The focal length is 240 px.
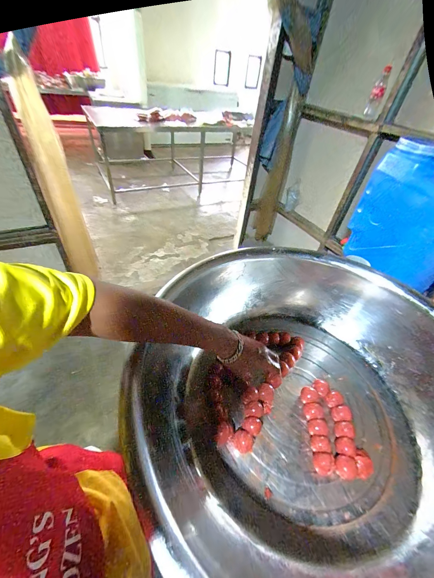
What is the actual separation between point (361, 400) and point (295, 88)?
55.97 inches

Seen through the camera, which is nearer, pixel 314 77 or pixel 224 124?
pixel 314 77

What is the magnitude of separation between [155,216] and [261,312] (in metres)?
2.130

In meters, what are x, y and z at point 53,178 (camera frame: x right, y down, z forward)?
(-0.723, -0.490, 1.068)

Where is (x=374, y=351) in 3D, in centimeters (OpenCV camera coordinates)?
(39.9, 16.0, 61.3)

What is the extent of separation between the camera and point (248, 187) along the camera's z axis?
1.514 m

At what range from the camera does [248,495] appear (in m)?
0.417

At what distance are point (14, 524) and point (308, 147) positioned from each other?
65.06 inches

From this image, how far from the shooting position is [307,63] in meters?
1.146

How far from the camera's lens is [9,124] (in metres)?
0.905

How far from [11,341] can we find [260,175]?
1624 millimetres

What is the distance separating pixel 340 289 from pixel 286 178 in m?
1.166

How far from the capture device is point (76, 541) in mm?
232

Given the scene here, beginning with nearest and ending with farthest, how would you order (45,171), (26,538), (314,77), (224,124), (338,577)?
(26,538)
(338,577)
(45,171)
(314,77)
(224,124)

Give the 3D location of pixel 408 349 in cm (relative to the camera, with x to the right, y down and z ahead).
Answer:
(44.5, 14.1, 56.1)

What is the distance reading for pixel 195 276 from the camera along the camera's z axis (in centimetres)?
55.4

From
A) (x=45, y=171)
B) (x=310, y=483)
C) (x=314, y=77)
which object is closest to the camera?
(x=310, y=483)

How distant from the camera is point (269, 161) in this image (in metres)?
1.467

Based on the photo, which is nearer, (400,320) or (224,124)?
(400,320)

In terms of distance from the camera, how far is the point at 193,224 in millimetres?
2341

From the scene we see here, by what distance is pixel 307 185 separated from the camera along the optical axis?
148.7 centimetres

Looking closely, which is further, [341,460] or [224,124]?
[224,124]

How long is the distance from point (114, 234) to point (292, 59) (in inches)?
70.56
